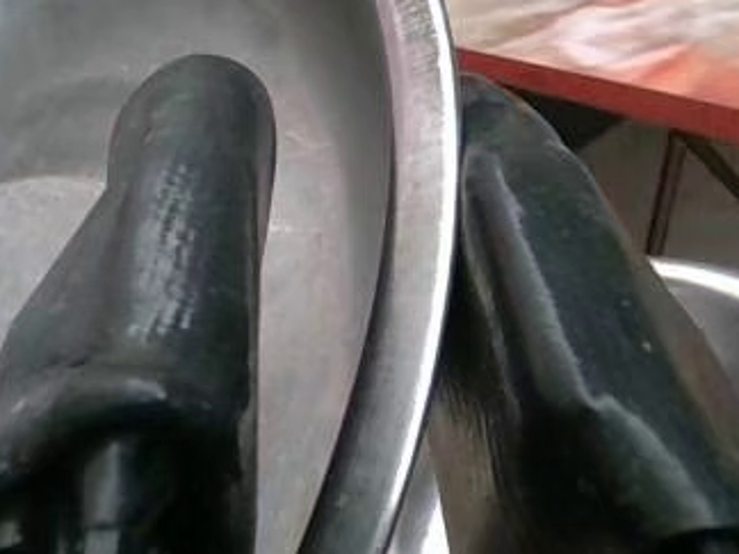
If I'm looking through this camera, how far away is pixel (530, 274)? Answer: about 2.5in
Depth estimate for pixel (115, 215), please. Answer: about 2.7in
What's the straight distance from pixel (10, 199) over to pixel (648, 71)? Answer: about 13.0in
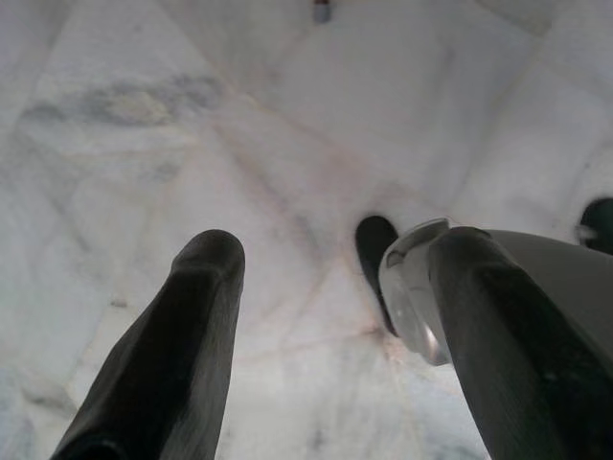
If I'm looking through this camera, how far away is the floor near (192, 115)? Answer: about 24.6in
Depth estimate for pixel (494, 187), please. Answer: about 23.0in
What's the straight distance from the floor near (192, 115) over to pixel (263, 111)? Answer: about 4.7in
